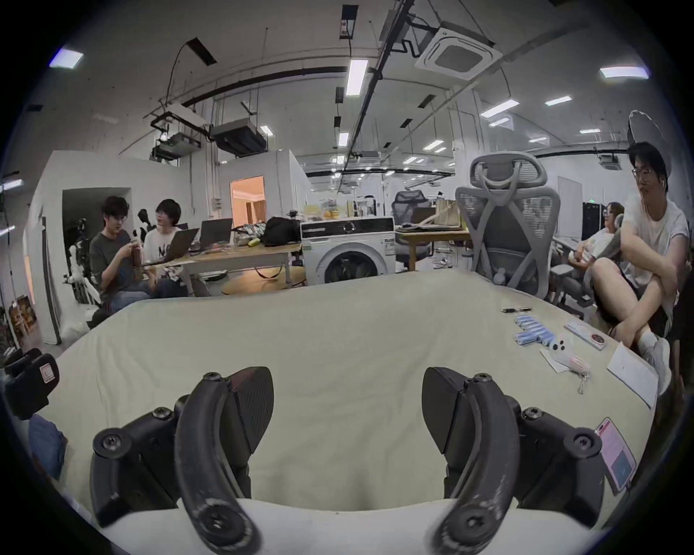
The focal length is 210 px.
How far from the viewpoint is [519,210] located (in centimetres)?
60.4

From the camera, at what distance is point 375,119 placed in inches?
249.87

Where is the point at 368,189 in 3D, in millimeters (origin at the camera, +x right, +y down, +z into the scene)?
(856, -3508, 7630)

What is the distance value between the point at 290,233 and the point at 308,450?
111.2cm

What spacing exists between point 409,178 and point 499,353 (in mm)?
8569

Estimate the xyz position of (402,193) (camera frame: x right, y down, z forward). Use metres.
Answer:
(0.679, -1.030, 2.320)

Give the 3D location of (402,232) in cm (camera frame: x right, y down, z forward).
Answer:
(34.9, -28.6, 125.0)

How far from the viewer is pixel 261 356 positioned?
17.06 inches

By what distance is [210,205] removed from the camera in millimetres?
4862

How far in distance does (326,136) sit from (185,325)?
316.42 inches

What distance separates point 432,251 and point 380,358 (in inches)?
79.78

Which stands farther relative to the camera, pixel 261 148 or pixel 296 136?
pixel 296 136

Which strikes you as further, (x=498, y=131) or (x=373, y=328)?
(x=498, y=131)

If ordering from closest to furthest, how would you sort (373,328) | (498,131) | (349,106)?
1. (373,328)
2. (498,131)
3. (349,106)

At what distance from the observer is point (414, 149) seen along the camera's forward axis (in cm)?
708.6

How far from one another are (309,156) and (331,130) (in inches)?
52.37

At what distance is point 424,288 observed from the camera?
30.85 inches

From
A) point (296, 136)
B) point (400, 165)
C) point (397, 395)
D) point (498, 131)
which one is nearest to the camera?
point (397, 395)

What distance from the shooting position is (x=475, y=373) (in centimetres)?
31.8

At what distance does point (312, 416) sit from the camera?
0.28m

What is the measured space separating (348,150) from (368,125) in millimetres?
1315

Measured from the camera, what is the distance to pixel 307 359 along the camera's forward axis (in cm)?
42.1

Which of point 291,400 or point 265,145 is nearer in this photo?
point 291,400
